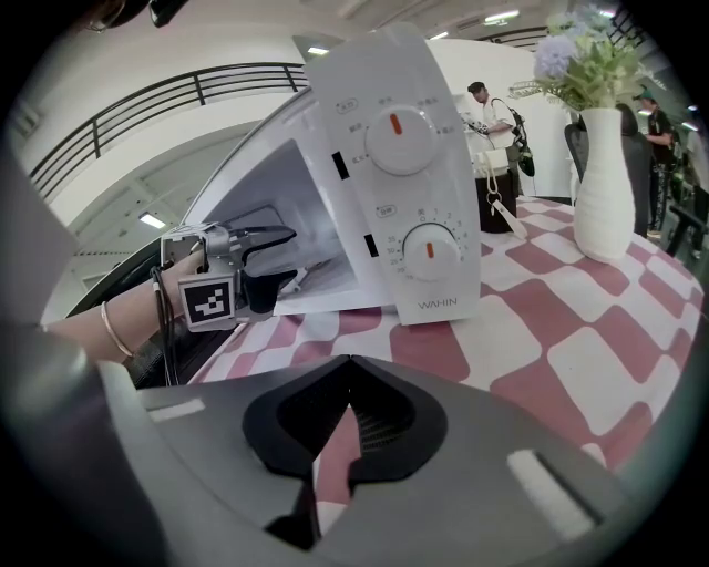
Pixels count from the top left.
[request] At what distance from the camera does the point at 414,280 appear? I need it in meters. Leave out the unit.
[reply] 0.134
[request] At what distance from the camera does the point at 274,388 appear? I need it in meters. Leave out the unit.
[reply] 0.064
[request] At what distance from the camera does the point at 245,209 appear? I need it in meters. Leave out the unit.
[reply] 0.340
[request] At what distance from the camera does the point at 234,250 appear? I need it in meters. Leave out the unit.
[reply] 0.184
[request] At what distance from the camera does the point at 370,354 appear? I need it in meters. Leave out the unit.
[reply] 0.175
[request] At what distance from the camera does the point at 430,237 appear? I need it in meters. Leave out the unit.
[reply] 0.098
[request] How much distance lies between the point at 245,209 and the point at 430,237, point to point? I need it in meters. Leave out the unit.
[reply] 0.415
